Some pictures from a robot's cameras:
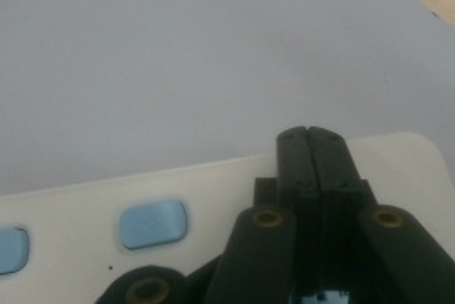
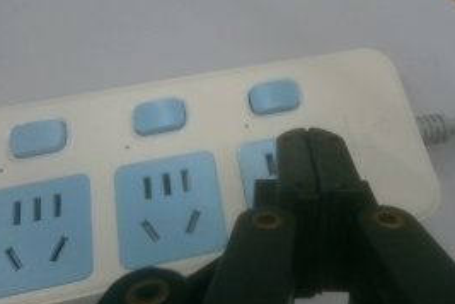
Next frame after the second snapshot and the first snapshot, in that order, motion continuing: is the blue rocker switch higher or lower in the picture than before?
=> lower
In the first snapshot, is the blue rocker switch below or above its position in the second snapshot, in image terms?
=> below
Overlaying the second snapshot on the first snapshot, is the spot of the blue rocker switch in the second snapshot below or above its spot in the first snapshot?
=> above
